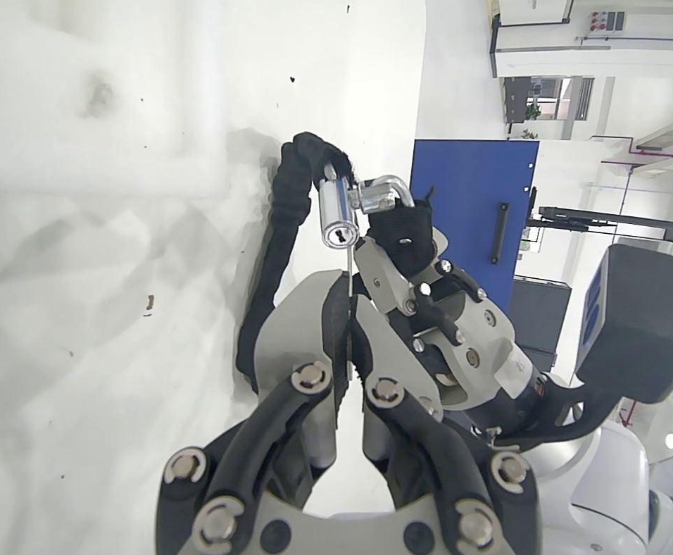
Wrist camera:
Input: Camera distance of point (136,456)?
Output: Approximately 7.3in
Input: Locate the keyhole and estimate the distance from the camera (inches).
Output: (339,233), 6.5in
